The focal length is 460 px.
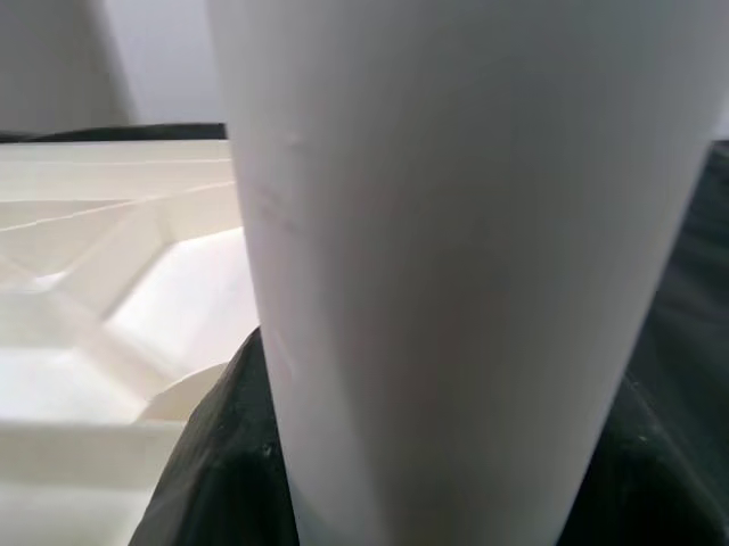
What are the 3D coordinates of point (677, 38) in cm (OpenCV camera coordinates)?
(2.8, -2.1, 4.1)

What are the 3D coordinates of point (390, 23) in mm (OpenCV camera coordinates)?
(2, -21, 40)

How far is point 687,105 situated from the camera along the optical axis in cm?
4.6

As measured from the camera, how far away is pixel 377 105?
0.043m

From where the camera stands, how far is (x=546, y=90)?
0.041 m

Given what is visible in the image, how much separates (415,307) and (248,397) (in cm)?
2.9

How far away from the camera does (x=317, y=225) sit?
0.049m

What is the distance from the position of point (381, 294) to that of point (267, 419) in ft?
0.083

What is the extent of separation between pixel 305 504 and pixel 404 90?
53 mm

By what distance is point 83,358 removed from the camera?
0.208 metres

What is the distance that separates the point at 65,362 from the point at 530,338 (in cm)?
22.0

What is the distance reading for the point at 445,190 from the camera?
45 millimetres

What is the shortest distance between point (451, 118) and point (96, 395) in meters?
0.196

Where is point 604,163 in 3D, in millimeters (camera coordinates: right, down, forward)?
(24, -10, 45)

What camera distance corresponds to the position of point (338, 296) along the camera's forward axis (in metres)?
0.052

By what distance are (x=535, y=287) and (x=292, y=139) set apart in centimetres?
3.0

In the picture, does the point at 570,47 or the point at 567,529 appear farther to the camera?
the point at 567,529

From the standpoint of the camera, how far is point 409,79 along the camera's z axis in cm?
4.2

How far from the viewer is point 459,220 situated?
46 mm

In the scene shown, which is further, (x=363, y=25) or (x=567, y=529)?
(x=567, y=529)

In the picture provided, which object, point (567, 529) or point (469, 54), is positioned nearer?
point (469, 54)
